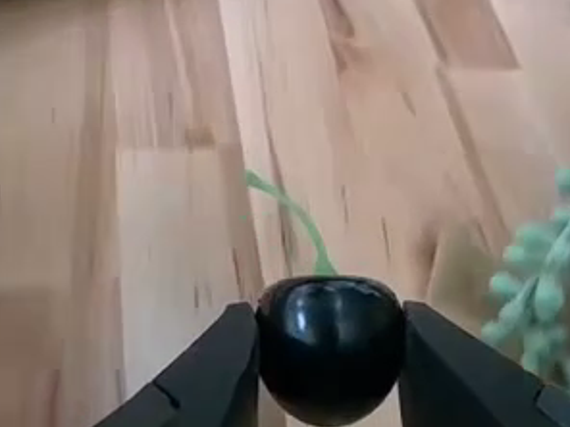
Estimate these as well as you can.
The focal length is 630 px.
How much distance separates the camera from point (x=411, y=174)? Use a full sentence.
The distance from the camera to point (x=411, y=174) is 23.5 cm.
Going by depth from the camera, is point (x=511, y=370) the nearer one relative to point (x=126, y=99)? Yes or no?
yes
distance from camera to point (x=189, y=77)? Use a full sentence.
From where the picture was taken, point (x=189, y=77) is about 23.6 cm away.
